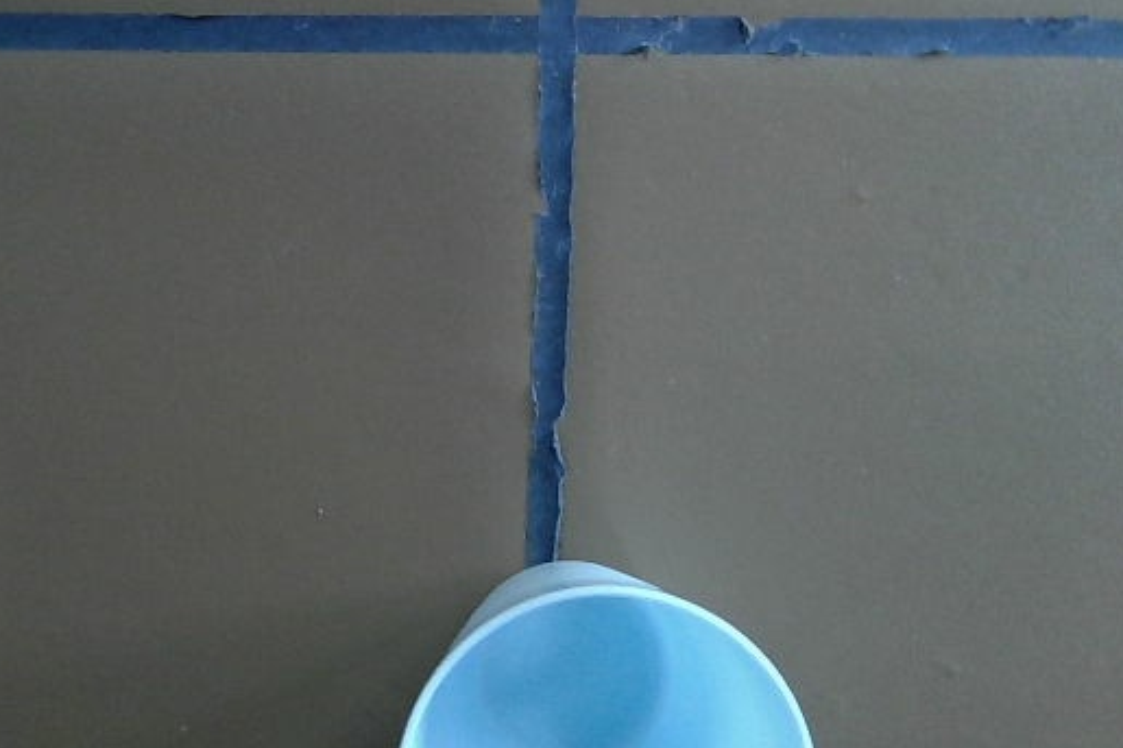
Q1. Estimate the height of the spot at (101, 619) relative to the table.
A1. It's 0 mm up.

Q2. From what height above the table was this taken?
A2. The camera is at 265 mm.

